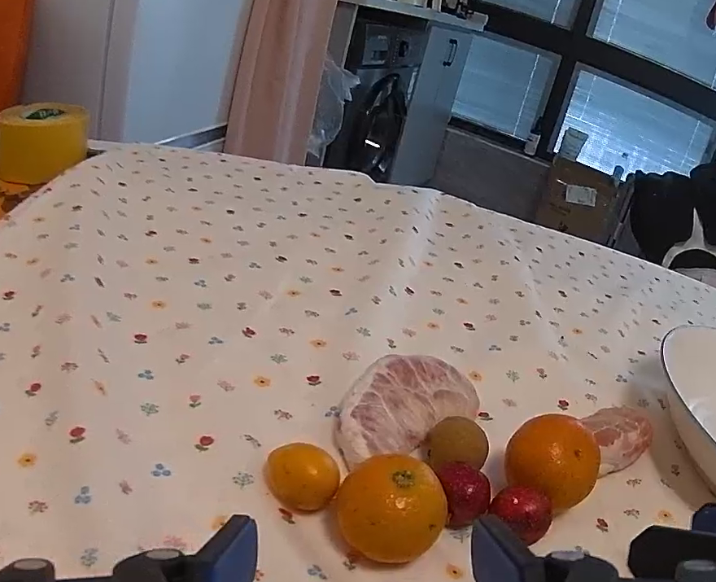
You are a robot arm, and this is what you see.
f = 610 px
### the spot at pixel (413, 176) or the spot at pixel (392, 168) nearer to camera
the spot at pixel (392, 168)

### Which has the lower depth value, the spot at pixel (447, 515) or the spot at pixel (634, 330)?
the spot at pixel (447, 515)

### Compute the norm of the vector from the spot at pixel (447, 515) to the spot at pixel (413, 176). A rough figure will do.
250 cm

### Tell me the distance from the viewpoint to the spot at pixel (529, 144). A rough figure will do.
273 cm

